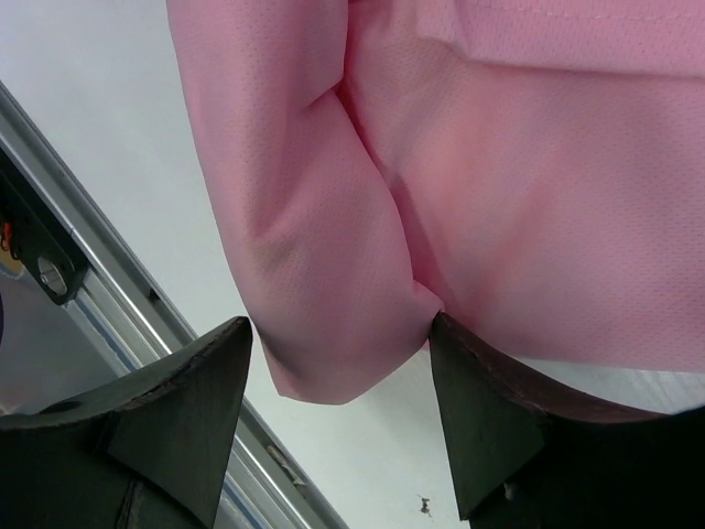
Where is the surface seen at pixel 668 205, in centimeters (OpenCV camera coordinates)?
(7.5, -1.5, 10.3)

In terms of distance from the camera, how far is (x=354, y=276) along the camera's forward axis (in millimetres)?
134

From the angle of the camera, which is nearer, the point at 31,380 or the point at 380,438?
the point at 380,438

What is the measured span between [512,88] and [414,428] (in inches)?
5.57

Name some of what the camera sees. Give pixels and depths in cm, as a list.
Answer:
- rail [133, 299]: 28.7 cm
- pink shirt [321, 244]: 12.6 cm

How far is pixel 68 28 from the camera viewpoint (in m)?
0.197

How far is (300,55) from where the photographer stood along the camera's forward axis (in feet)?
0.355

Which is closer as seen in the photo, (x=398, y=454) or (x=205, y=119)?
(x=205, y=119)

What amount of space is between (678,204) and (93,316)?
352mm

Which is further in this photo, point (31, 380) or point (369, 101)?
point (31, 380)

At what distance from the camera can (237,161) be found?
0.113 m

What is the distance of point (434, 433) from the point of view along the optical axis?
18.5 cm

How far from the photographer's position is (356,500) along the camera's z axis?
24.2cm

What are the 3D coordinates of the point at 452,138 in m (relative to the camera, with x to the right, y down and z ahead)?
(0.028, -0.037, 0.125)

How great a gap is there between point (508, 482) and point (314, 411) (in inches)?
6.41

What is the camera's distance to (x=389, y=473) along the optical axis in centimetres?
21.4

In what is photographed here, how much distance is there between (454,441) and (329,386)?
52 millimetres

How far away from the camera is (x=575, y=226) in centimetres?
11.6
